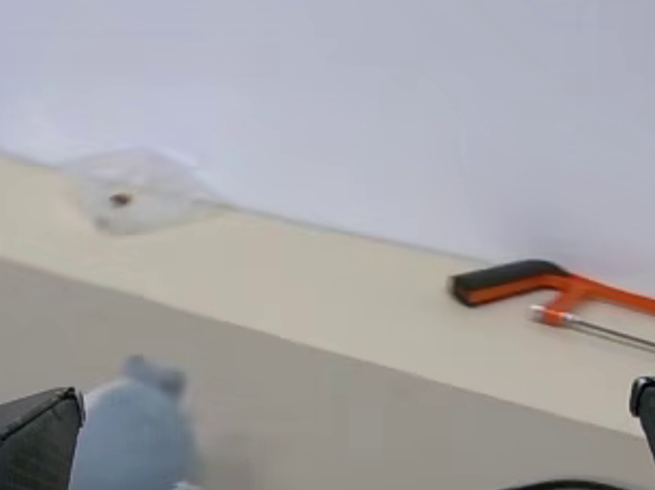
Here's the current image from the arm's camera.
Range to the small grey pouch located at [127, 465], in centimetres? 37.8 cm
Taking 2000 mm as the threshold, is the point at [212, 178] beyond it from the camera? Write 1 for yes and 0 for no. 0
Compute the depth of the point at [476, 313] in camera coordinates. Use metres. 0.657 m
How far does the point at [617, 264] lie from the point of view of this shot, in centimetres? 70.5 cm
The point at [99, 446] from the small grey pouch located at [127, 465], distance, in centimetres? 1.6 cm
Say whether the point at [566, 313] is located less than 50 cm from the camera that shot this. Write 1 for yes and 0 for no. 0
